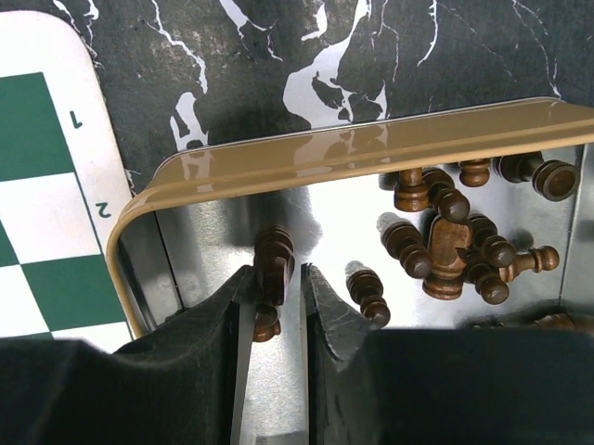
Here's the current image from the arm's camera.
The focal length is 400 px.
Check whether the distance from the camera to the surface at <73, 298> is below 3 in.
No.
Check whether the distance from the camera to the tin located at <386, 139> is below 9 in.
Yes.
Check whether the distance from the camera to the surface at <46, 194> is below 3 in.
No.
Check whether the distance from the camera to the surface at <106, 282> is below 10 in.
Yes.
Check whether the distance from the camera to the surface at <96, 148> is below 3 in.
No.
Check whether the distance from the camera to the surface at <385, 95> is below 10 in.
Yes.
